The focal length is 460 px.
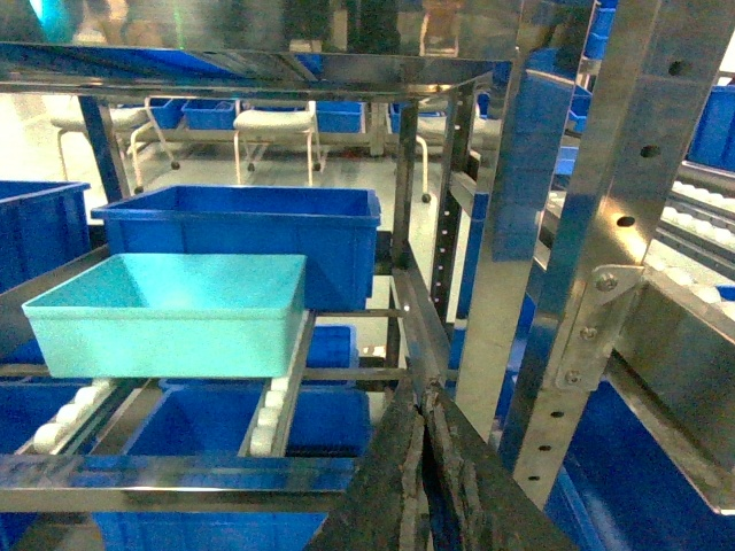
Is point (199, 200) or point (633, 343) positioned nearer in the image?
point (633, 343)

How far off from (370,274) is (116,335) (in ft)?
1.337

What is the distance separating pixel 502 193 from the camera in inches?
11.36

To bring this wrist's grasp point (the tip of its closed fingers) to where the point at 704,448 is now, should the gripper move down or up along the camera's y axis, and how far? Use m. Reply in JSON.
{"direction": "down", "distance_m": 0.084}

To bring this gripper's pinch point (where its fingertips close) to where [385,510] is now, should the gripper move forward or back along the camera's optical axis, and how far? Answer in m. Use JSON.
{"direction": "back", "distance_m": 0.038}

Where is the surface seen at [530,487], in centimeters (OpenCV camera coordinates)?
(16.0, 21.3, 47.6)

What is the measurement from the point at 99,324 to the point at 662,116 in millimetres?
596

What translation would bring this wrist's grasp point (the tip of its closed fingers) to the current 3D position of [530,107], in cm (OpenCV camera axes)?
(7.9, -12.3, 16.1)

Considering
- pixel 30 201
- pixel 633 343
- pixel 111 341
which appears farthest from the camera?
pixel 30 201

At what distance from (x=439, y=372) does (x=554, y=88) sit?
377 millimetres

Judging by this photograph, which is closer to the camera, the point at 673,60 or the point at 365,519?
the point at 365,519

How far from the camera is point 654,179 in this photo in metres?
0.298

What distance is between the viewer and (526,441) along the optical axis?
1.440ft

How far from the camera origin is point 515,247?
31.0 centimetres

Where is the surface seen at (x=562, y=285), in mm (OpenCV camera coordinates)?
(144, 2, 355)

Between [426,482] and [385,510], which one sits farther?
[426,482]

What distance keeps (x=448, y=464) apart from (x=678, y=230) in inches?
28.25

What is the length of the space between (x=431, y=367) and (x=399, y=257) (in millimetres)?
519

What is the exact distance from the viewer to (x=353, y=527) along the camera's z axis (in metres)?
0.061

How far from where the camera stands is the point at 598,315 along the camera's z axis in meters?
0.356

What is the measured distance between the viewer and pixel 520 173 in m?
0.281

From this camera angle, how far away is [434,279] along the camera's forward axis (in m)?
1.131

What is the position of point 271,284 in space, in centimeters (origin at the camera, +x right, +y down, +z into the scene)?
(-17.5, 0.2, 76.9)

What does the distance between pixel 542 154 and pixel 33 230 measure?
0.990 metres

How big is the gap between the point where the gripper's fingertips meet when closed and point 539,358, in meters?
0.327

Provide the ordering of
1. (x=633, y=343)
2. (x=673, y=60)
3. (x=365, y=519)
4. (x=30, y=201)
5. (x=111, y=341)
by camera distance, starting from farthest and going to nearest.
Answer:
(x=30, y=201), (x=111, y=341), (x=633, y=343), (x=673, y=60), (x=365, y=519)

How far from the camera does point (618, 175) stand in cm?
29.6
